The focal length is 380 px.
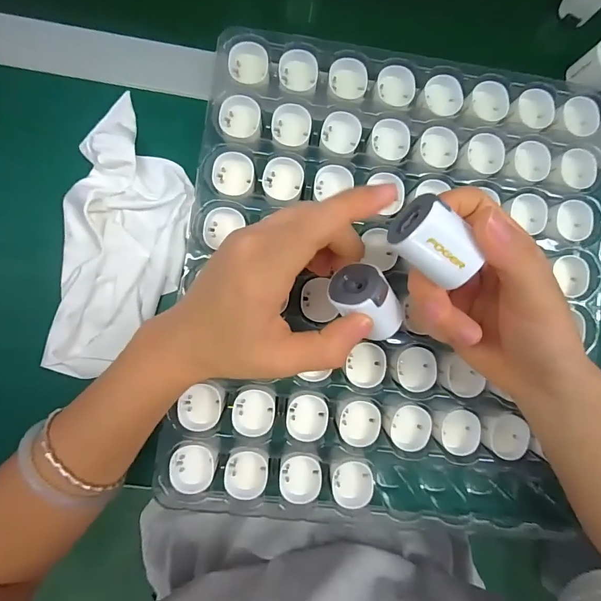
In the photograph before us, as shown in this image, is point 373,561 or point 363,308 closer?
point 363,308

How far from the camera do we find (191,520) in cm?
42.0

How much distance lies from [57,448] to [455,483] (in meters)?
0.27

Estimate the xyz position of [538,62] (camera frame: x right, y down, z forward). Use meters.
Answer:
(0.251, -0.250, 0.369)

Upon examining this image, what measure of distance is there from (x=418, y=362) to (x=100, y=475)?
0.21m

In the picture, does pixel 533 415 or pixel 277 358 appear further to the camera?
pixel 533 415

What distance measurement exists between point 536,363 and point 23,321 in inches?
15.67

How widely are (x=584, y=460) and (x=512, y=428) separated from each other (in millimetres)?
54

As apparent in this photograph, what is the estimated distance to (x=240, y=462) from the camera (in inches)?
10.98

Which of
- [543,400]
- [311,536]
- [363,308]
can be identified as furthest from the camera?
[311,536]

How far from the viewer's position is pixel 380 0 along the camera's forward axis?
0.44 metres

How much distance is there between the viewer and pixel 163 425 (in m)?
0.26

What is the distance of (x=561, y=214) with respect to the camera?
28.6 cm

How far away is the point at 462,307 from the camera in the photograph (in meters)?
0.22

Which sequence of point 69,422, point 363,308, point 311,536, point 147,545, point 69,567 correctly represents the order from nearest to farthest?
1. point 363,308
2. point 69,422
3. point 311,536
4. point 147,545
5. point 69,567

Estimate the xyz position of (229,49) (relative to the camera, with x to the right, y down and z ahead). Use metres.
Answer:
(-0.049, -0.178, 0.259)

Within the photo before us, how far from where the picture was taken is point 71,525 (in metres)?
0.27

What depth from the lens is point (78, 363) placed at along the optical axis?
0.963 feet

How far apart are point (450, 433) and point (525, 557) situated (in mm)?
269

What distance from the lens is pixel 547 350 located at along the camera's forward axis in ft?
0.59

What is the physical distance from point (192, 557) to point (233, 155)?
0.38m

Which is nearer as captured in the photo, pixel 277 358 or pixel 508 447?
pixel 277 358

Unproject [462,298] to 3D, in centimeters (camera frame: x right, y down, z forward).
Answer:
(9.5, -0.2, 21.8)
